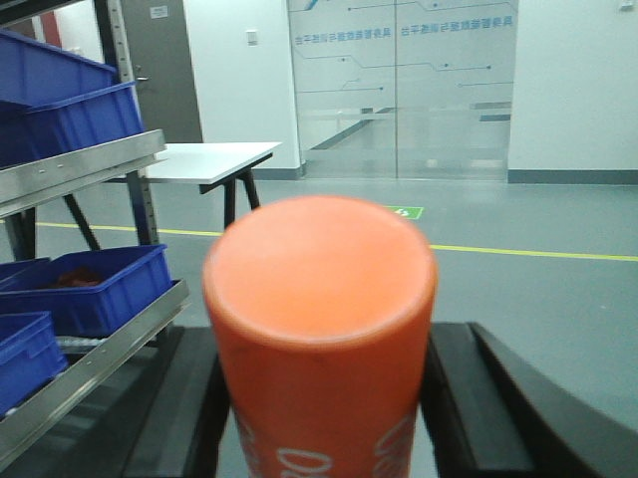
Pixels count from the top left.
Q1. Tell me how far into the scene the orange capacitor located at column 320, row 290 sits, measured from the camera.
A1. 0.08 meters

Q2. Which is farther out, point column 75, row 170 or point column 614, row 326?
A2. point column 614, row 326

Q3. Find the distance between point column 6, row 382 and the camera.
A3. 1.05 meters

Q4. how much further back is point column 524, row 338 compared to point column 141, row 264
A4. 0.64 meters

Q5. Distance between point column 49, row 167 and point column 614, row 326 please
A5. 2.18 meters

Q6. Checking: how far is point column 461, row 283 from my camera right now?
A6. 2.60 meters

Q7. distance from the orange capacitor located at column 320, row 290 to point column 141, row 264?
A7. 1.46 meters

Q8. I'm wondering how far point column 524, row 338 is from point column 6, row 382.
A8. 1.86 meters

